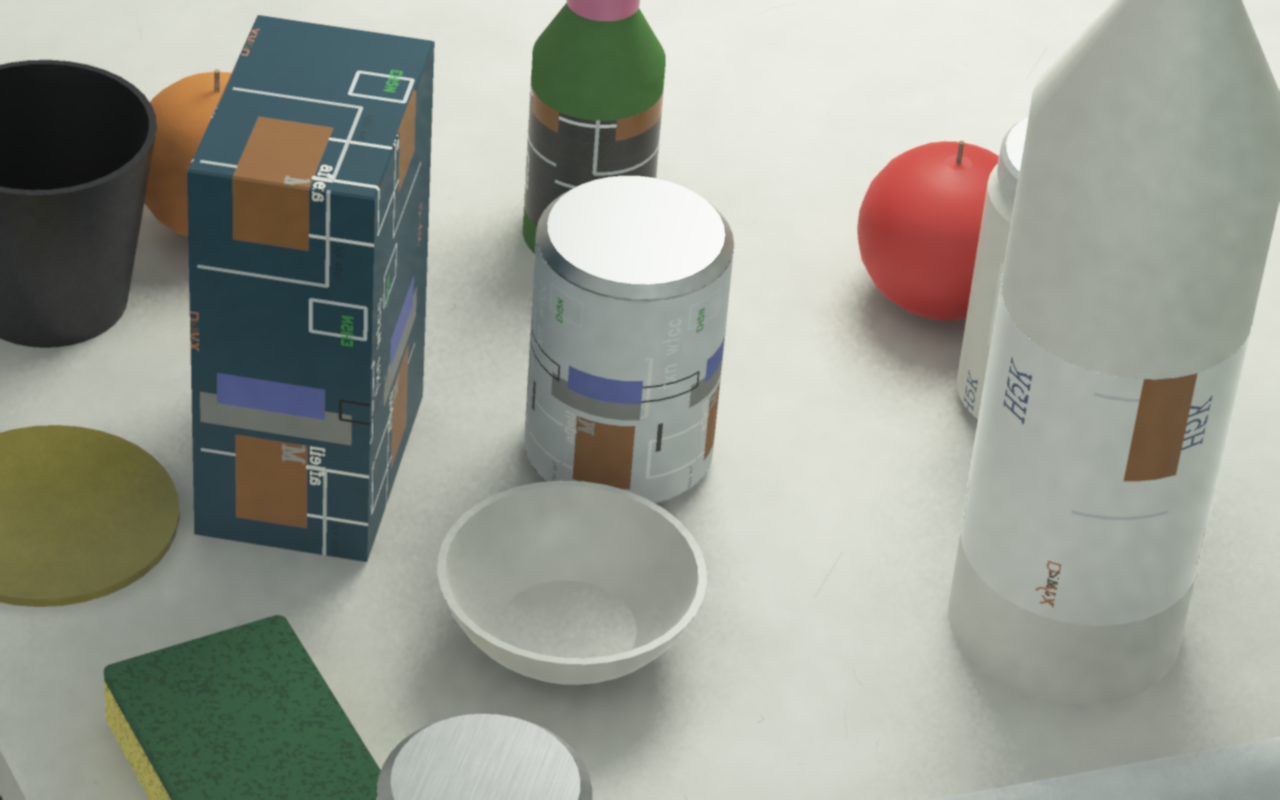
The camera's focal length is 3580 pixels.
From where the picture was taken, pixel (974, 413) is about 1.43 meters away.
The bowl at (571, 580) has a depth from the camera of 1.34 meters.
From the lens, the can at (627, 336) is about 1.32 meters away.
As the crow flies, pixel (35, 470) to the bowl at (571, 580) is 0.21 meters.
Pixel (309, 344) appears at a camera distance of 1.28 meters.
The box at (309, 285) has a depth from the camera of 1.27 meters.
